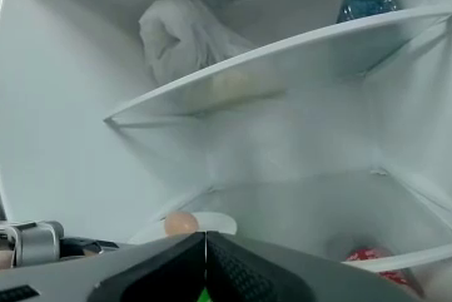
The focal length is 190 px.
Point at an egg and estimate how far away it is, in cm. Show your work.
Position in the image: (179, 224)
Opposite edges: (164, 224), (198, 224)
Apparent span = 198 - 164 = 34 px
Real span ≈ 4.5 cm
Depth = focal length · real span / apparent span = 190 · 4.5 / 34 = 25.1 cm
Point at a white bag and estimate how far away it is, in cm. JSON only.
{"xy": [179, 35], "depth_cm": 28.2}
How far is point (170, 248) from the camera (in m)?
0.087
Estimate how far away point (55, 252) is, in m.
0.097
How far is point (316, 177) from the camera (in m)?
0.386
